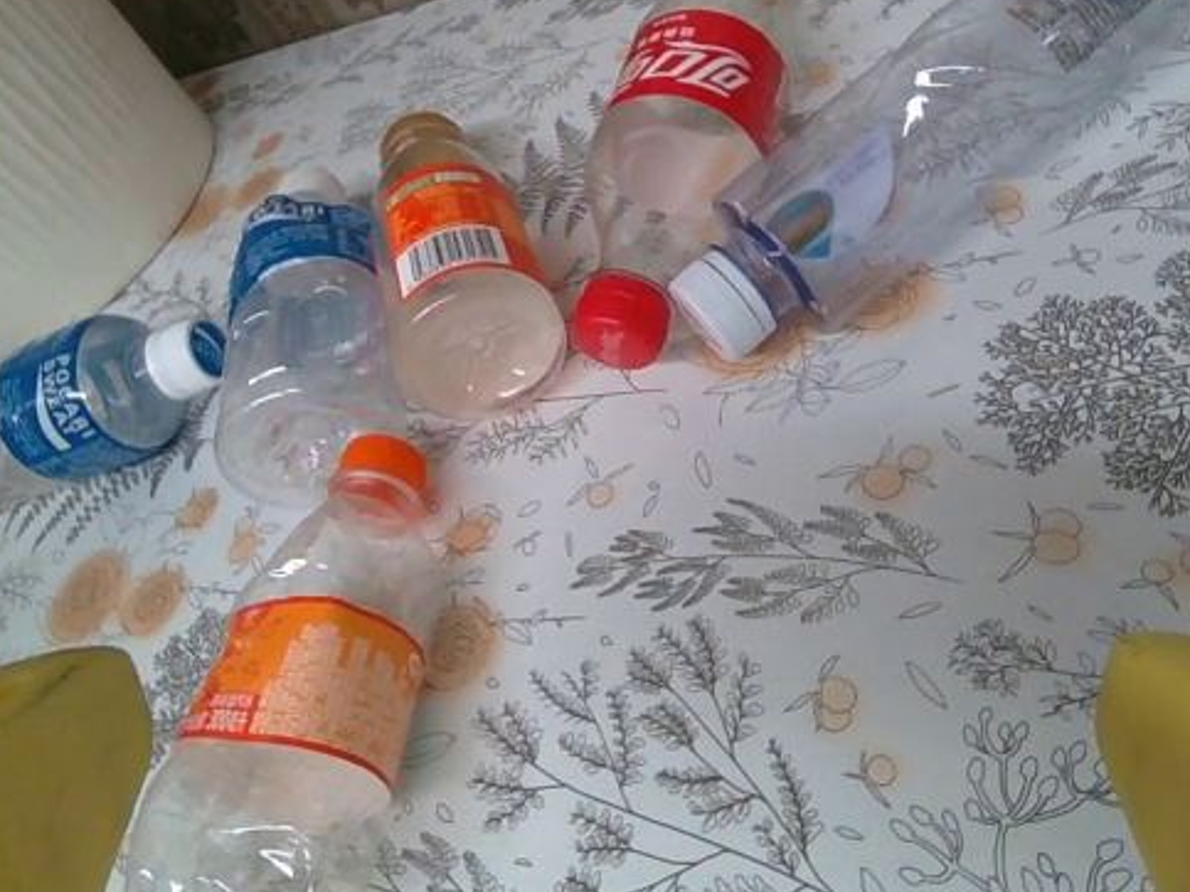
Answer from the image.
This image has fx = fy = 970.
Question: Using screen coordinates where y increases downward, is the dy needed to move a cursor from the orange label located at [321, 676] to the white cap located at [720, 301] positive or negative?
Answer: negative

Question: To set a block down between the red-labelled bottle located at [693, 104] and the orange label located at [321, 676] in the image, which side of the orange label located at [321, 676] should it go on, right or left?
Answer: right

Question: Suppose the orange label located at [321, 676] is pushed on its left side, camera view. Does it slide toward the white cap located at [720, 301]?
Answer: yes

